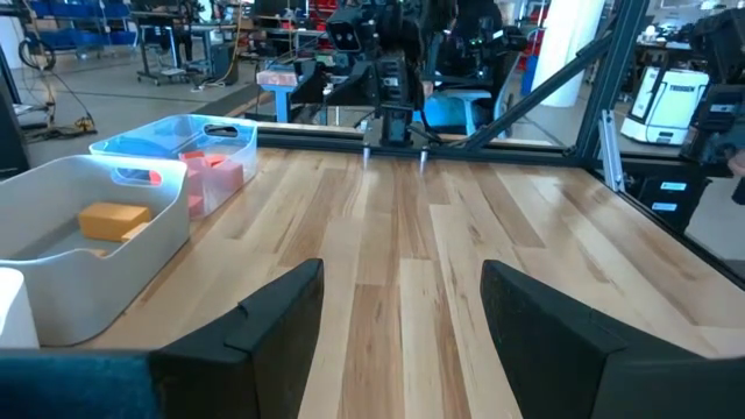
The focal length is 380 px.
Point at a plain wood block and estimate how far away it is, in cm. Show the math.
Pixel: (107, 219)
Endpoints: (114, 204), (114, 240)
Size in the image = 240 - 204 = 36 px
Physical size: about 4.0 cm
Distance from the camera = focal length * physical size / size in the image = 380 * 4.0 / 36 = 42.2 cm
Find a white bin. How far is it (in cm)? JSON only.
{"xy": [84, 285], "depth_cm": 26.7}
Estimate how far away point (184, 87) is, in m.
4.233
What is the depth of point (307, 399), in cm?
25.6
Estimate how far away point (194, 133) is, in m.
0.604
